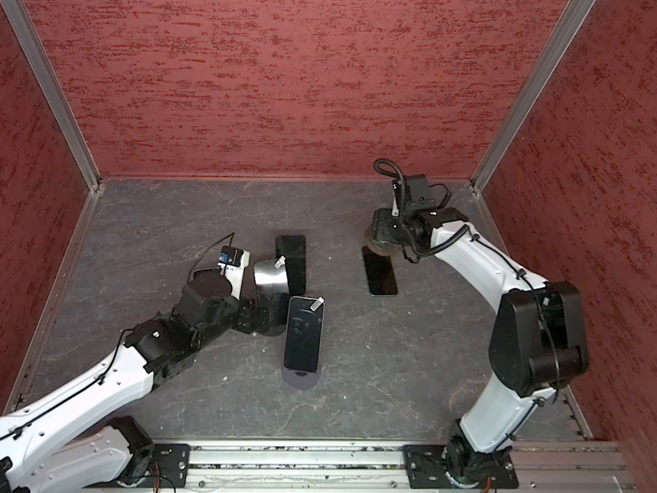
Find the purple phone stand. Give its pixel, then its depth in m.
(302, 379), 0.860 m
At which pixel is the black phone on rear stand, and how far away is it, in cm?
(294, 248), 93.8 cm
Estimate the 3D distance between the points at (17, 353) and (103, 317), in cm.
19.5
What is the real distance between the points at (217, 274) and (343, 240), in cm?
55.5
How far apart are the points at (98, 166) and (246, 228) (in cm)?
51.2
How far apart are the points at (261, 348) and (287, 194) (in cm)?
47.9
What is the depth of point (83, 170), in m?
1.216
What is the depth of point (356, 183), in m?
1.244
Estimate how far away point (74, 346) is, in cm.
90.7
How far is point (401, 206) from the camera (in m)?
0.757
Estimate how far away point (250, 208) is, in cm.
117.0
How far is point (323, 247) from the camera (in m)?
1.084
